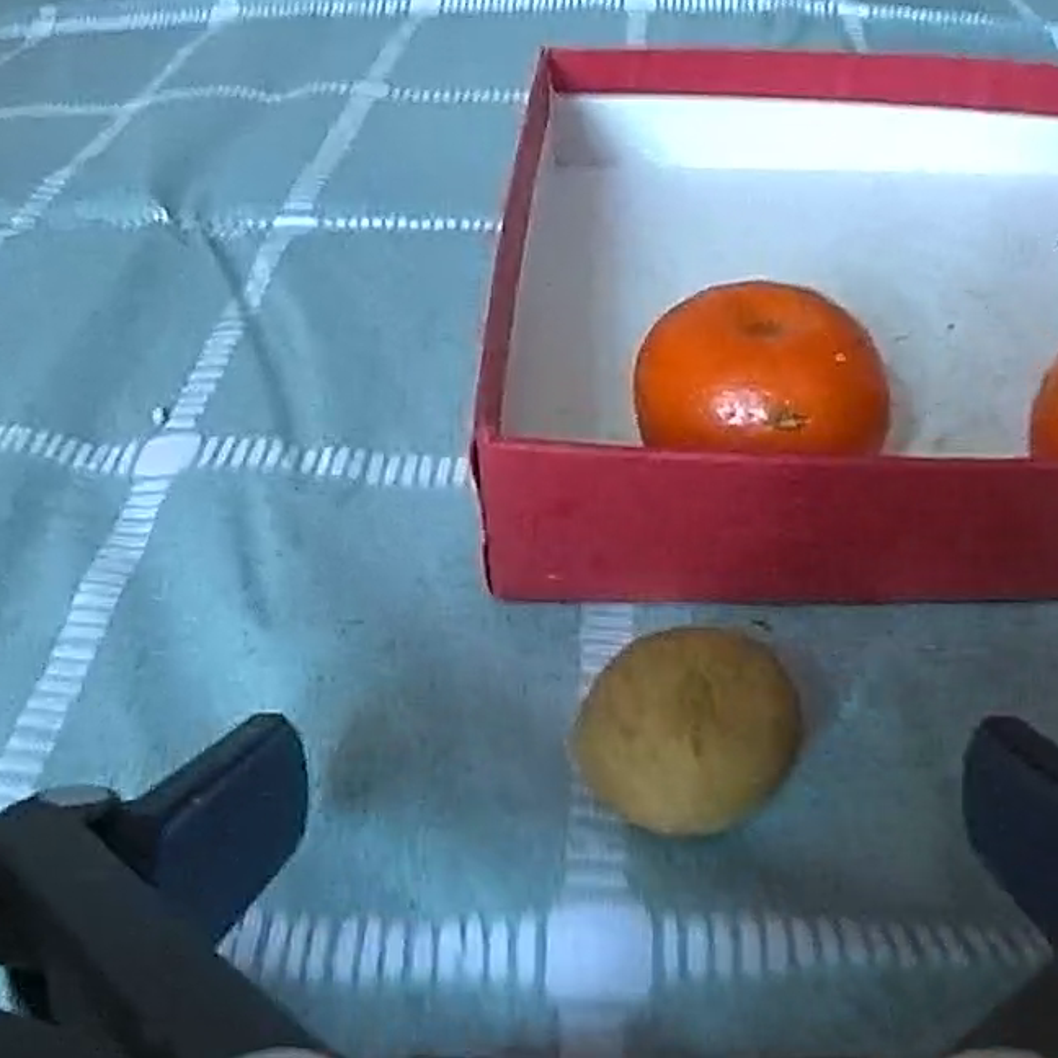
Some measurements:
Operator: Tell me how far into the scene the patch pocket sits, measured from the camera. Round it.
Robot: I don't see the patch pocket anywhere in the frame.
Operator: At which pixel can you see a yellowish round fruit, and how far away, in cm?
Robot: <688, 730>, 15 cm
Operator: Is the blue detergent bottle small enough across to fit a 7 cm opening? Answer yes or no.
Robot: I don't see the blue detergent bottle anywhere in the frame.
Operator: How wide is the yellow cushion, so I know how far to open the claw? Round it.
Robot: I don't see a yellow cushion.
